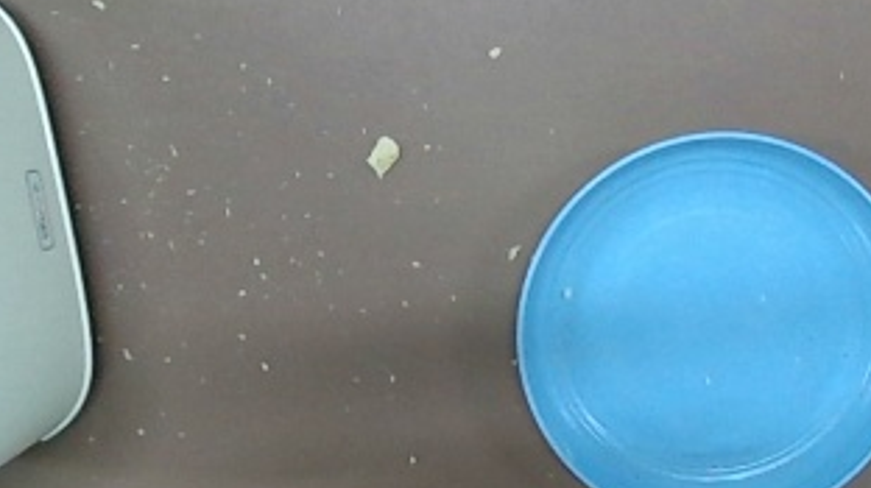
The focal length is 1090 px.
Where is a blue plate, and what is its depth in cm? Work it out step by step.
Location: (716, 327)
Edges: (575, 474), (862, 188)
Apparent size = sqrt((862 - 575)^2 + (474 - 188)^2) = 405 px
Physical size: about 20.0 cm
Distance = focal length * physical size / apparent size = 1090 * 20.0 / 405 = 53.8 cm
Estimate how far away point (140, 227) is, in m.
0.543
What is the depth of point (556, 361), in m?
0.543
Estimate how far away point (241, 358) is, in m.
0.552
